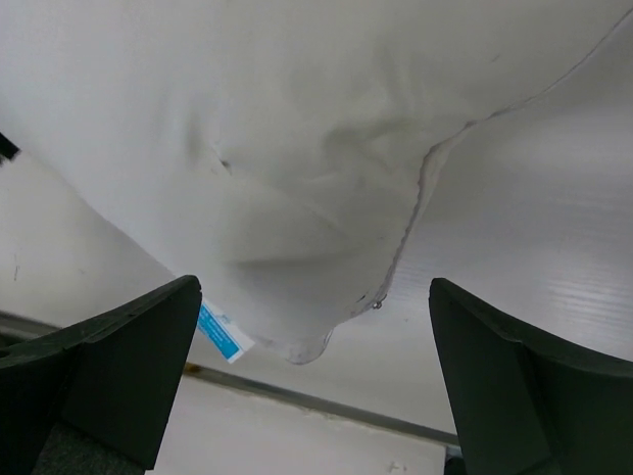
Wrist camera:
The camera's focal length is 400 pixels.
Q: What's the range from the camera to point (206, 348)?
a. 16 in
b. 11 in
A: a. 16 in
Q: In this picture, how far from the camera is point (601, 88)?
a. 37 in
b. 18 in
c. 9 in
d. 4 in
A: c. 9 in
Q: I'd like the distance from the camera to point (552, 381).
a. 4 in
b. 3 in
c. 2 in
A: b. 3 in
